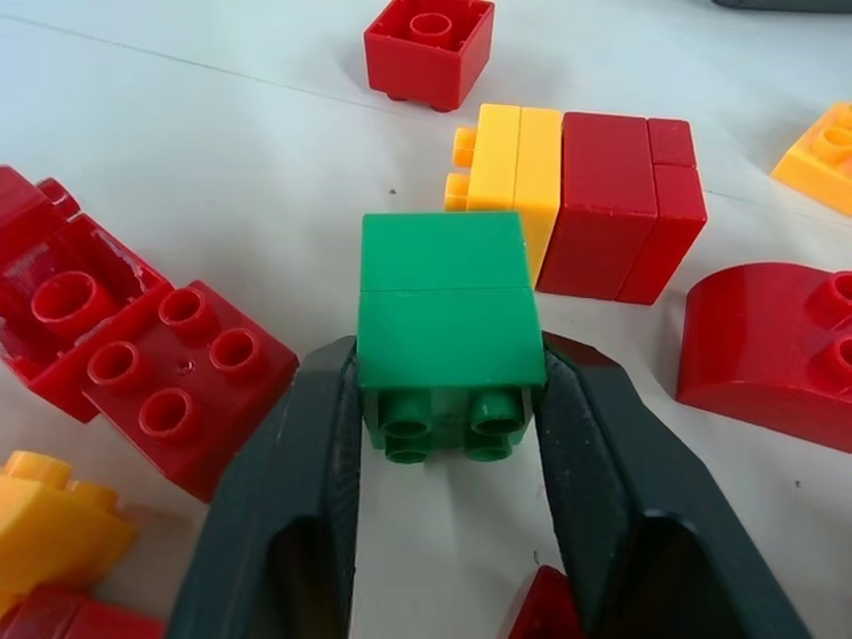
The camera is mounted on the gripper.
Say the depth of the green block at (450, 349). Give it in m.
Approximately 0.087 meters
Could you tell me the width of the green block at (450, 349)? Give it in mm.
Approximately 31 millimeters
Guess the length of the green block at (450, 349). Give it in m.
Approximately 0.046 meters
